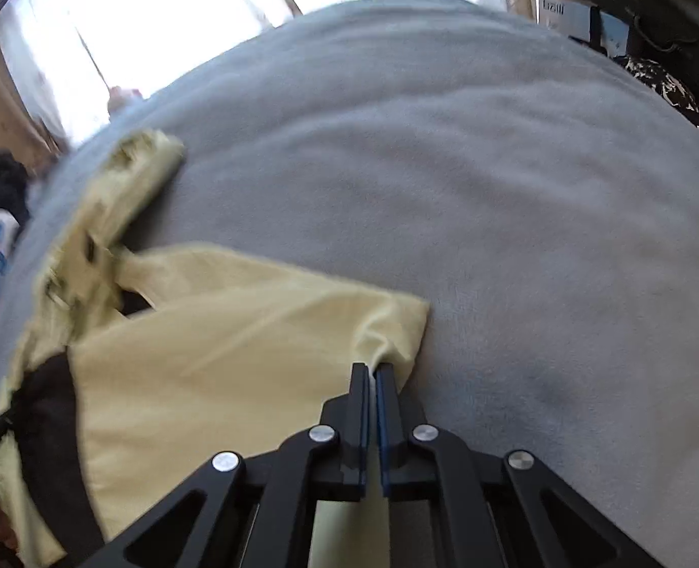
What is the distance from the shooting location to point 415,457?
72mm

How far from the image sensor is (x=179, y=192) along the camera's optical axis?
0.876 ft

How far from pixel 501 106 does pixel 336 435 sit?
283 millimetres

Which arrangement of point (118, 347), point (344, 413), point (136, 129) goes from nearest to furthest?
point (344, 413)
point (118, 347)
point (136, 129)

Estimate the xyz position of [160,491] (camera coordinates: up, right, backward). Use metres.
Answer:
(-0.112, -0.107, -0.119)

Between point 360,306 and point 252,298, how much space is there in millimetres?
60

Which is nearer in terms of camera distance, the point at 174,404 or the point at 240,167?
the point at 174,404

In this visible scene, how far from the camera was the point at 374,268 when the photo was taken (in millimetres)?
167

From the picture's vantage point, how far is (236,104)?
1.122ft

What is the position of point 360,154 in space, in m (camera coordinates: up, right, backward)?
(0.098, 0.007, -0.220)

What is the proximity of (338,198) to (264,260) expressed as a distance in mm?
63

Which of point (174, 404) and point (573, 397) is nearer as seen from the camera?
point (573, 397)

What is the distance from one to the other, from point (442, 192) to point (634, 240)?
0.13 m

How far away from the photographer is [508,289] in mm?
141

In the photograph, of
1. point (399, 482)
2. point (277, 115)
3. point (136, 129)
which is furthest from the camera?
point (136, 129)

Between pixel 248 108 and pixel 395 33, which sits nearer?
pixel 248 108

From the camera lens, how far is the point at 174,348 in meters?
0.16

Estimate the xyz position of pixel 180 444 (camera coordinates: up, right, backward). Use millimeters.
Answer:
(-84, -91, -131)

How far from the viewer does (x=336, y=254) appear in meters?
0.18

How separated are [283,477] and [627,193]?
9.83 inches

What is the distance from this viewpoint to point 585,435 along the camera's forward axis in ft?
0.31

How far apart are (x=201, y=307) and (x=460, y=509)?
16.3cm

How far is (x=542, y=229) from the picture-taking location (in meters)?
0.15
